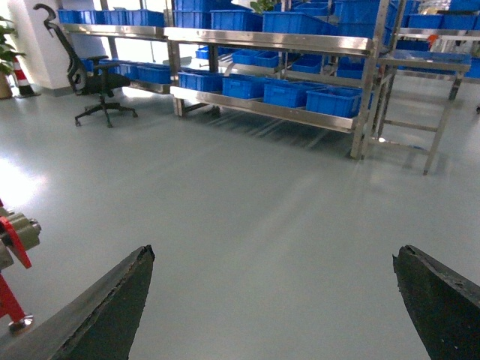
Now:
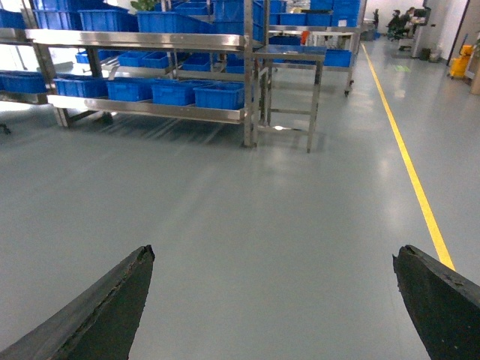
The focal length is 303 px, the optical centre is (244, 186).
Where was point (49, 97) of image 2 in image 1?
[171, 88]
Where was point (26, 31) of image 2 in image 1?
[164, 29]
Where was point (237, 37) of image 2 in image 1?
[364, 40]
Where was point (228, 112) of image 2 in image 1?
[339, 120]
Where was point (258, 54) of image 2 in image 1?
[384, 60]
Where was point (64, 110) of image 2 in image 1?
[182, 101]
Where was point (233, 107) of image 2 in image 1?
[346, 115]
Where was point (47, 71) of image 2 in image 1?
[174, 65]
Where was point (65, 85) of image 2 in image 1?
[187, 78]
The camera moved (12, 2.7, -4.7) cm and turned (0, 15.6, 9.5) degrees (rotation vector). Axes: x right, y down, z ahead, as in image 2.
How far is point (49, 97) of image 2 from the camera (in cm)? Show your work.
In image 1: (171, 88)
Lens distortion: small
With the camera's turn undone = (171, 88) rotated by (0, -15.6, -9.5) degrees = (57, 99)
Shift in x = 57 - 49 = 8 px, too small to triangulate
Estimated depth ~ 276.6 cm
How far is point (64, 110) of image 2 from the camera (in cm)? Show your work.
In image 1: (182, 101)
Lens distortion: small
With the camera's turn undone = (182, 101) rotated by (0, -15.6, -9.5) degrees = (73, 112)
Shift in x = 73 - 64 = 9 px, too small to triangulate
Estimated depth ~ 297.9 cm
